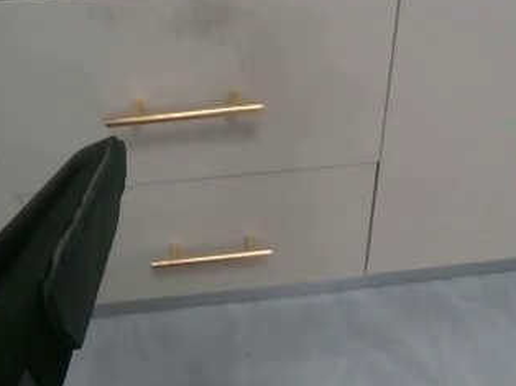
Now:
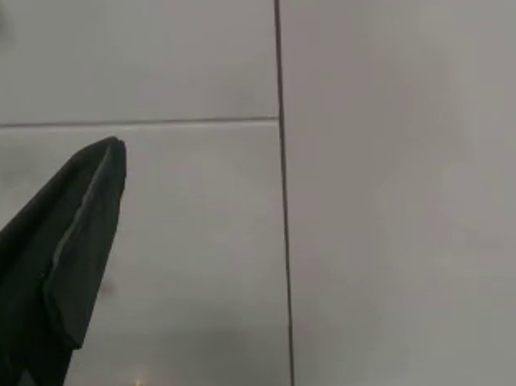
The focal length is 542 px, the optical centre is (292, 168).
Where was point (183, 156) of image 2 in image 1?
[328, 4]
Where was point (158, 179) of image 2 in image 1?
[308, 25]
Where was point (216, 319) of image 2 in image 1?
[320, 162]
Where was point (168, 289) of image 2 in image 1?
[291, 132]
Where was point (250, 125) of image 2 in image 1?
out of view
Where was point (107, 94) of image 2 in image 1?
out of view
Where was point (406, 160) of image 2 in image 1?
[471, 4]
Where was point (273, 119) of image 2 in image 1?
out of view
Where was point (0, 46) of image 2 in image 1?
out of view
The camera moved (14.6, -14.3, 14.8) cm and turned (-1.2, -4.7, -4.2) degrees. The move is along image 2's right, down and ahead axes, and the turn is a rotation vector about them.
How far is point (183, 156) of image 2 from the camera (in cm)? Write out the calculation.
In image 1: (328, 4)
Lens distortion: small
Without the rotation = (328, 4) rotated by (1.2, 4.7, 4.2) degrees = (386, -5)
Shift in x = 386 - 183 = 203 px
Pixels from centre = 386 - 292 = 94 px
Depth = (focal length × move right - pixels from centre × move ahead) / shift = (542 × 14.6 - 94 × 14.8) / 203 = (7913.2 - 1391.2) / 203 = 6522 / 203 = 32.1 cm
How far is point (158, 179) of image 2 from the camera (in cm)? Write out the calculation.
In image 1: (308, 25)
Lens distortion: small
Without the rotation = (308, 25) rotated by (1.2, 4.7, 4.2) degrees = (364, 15)
Shift in x = 364 - 158 = 206 px
Pixels from centre = 364 - 292 = 72 px
Depth = (focal length × move right - pixels from centre × move ahead) / shift = (542 × 14.6 - 72 × 14.8) / 206 = (7913.2 - 1065.6) / 206 = 6847.6 / 206 = 33.2 cm
